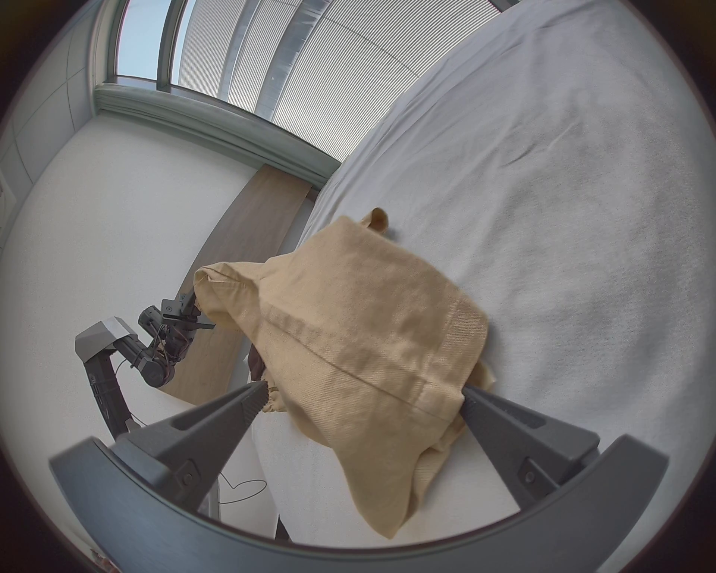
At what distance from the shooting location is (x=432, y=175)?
0.201m

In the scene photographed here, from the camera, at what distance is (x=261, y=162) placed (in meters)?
1.134

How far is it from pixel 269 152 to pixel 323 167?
1.255 feet

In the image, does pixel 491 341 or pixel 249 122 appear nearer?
pixel 491 341

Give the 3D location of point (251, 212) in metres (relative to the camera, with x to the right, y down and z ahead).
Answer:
(-0.641, -0.452, 1.039)

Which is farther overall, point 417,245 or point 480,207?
point 417,245

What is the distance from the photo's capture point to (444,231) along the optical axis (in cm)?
15.8

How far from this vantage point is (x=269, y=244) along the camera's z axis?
1046mm

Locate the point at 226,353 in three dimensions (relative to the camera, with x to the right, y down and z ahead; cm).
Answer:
(-62.0, 31.3, 78.5)

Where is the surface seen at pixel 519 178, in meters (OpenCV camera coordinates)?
(0.118, -0.078, 0.102)

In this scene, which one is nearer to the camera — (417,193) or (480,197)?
(480,197)

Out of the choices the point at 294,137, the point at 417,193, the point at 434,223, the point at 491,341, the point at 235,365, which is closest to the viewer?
the point at 491,341

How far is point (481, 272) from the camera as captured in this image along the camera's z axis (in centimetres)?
11.4

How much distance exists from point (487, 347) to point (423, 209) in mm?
157

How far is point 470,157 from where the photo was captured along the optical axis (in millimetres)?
154

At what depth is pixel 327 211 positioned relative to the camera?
0.675 metres

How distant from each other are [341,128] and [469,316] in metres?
1.357

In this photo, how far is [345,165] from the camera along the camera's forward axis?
882mm

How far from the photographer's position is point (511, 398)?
7.1cm

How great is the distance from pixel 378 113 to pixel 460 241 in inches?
47.81

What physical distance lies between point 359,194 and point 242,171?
1.263 metres

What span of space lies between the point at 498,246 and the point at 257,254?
111.0cm

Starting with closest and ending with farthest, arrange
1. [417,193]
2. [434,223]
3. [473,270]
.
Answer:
1. [473,270]
2. [434,223]
3. [417,193]
